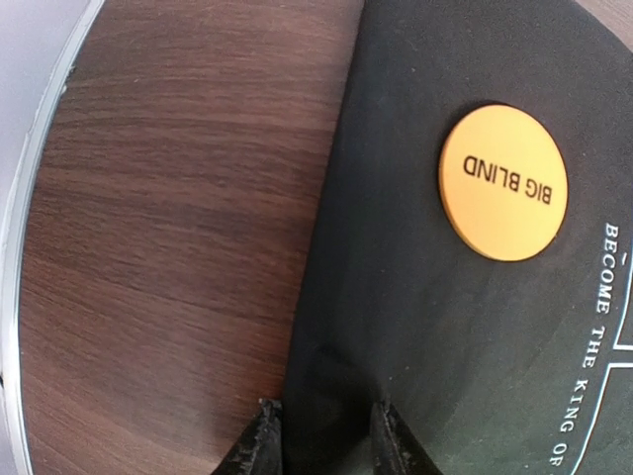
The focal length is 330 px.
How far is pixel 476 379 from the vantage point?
0.087 metres

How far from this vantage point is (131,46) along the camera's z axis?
0.312 ft

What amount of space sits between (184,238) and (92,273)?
38mm

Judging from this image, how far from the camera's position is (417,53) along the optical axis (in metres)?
0.089

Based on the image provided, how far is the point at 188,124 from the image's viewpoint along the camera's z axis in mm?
95

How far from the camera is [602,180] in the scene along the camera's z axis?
0.090 metres

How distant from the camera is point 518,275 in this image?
0.088 meters

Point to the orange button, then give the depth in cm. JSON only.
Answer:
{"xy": [504, 183], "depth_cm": 8.7}

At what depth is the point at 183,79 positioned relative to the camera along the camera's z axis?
0.095 m

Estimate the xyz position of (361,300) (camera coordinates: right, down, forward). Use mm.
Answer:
(10, 14, 89)

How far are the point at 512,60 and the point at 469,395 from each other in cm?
10.9

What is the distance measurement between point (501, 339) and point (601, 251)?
52mm

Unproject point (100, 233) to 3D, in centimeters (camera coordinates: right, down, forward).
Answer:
(-7.5, -0.5, 9.4)

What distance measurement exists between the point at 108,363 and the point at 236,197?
0.073m

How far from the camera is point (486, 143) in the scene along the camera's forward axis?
87 millimetres
